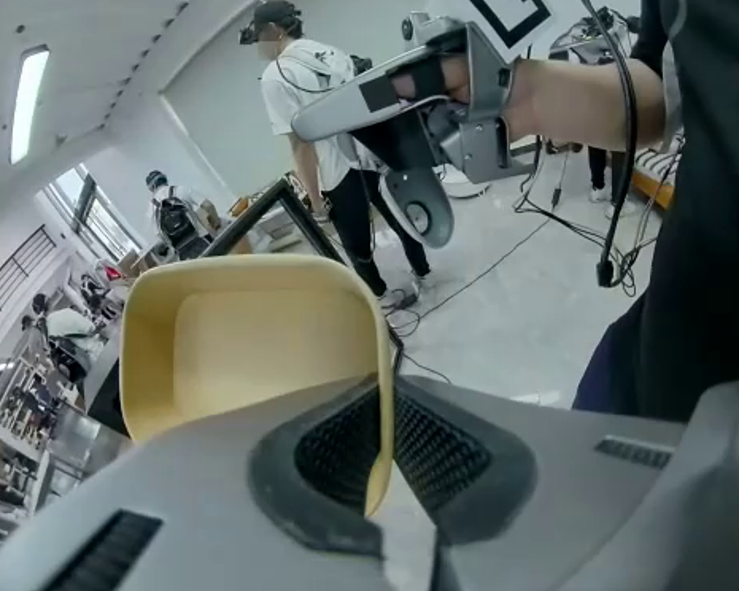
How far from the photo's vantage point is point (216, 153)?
2.354 meters

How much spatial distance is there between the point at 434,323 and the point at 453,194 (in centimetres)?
122.1

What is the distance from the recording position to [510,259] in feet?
4.331

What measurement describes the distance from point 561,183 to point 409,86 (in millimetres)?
2140

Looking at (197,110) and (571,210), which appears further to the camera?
(197,110)

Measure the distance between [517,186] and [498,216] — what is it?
440 mm

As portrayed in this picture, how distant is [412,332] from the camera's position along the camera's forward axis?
4.436ft

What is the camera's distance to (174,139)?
204.2 centimetres

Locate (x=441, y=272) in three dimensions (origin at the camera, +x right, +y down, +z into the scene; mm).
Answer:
(468, -145, 1518)

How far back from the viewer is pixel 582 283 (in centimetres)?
100.7

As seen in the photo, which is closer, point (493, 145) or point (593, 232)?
point (493, 145)

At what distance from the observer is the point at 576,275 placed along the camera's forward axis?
1.049 meters

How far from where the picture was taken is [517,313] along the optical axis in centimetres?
111.9

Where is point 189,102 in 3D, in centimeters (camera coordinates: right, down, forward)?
(-212.9, -213.4, 183.8)

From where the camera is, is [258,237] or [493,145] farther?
[258,237]

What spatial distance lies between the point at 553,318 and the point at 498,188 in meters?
1.309

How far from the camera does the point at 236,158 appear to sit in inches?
95.03
